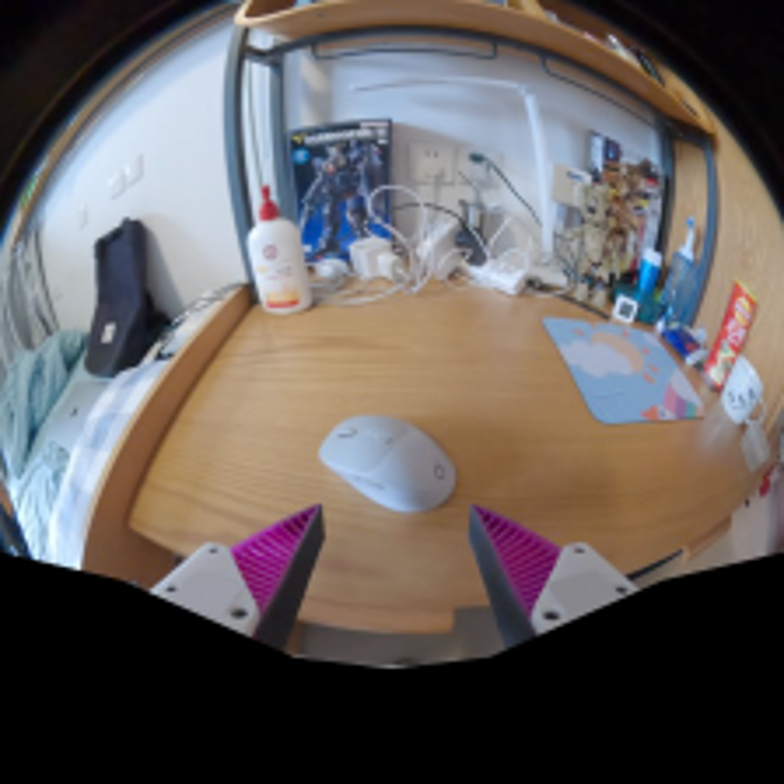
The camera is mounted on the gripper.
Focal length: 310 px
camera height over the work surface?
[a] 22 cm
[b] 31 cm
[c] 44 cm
[a] 22 cm
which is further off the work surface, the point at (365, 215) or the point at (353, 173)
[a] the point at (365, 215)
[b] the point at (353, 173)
[b] the point at (353, 173)
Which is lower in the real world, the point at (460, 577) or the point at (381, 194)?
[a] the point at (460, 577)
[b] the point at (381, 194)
[a] the point at (460, 577)
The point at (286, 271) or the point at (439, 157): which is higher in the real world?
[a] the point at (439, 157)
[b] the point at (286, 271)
[a] the point at (439, 157)
